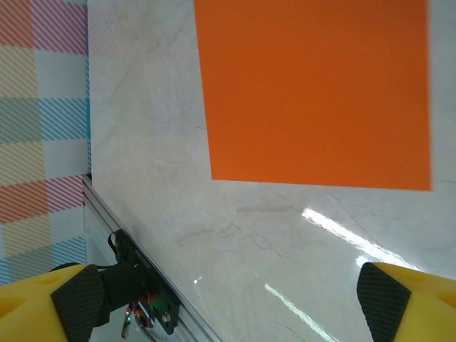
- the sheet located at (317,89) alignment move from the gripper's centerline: 6 centimeters to the right, then 4 centimeters up
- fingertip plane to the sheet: 13 centimeters
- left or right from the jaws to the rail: left
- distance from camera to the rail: 44 centimeters
